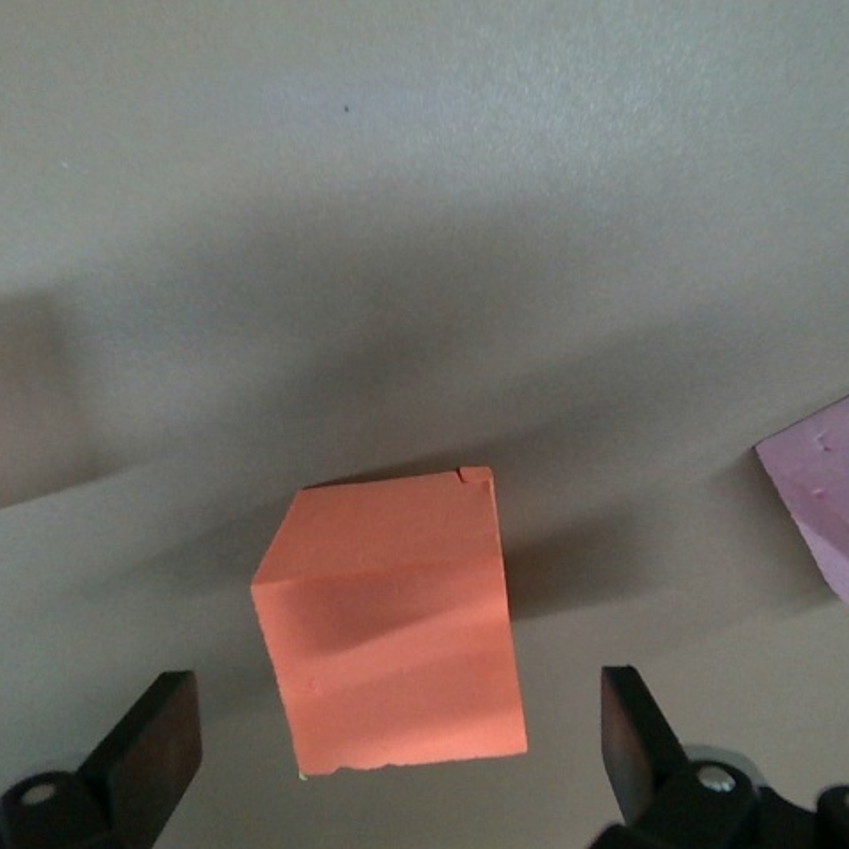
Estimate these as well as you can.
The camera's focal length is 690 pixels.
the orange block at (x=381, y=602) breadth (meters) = 0.060
